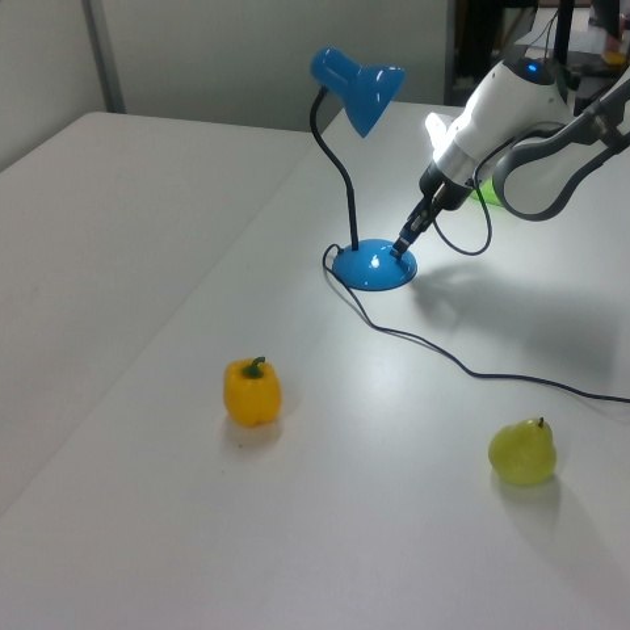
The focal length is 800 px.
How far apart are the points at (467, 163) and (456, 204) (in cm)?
8.1
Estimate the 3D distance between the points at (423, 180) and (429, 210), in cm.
4.5
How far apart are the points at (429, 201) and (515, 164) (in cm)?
19.5
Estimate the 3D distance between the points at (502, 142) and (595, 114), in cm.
16.0
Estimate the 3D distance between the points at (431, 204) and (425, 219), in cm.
2.6
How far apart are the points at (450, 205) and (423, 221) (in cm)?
4.9
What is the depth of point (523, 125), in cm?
104.9
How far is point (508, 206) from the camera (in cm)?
101.9
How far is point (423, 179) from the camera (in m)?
1.164
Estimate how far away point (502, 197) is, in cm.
102.0
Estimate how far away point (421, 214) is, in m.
1.177
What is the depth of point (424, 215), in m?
1.177
